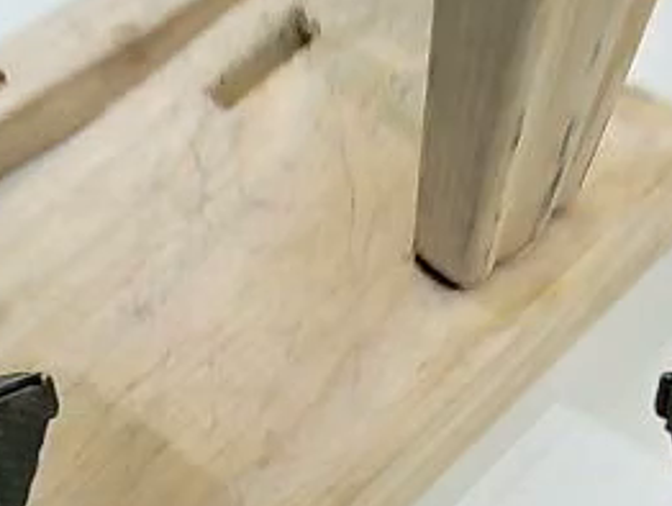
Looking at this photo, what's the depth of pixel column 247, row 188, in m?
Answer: 0.210 metres.
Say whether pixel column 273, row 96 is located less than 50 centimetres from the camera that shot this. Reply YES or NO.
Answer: YES.
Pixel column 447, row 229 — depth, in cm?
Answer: 16.3 centimetres.
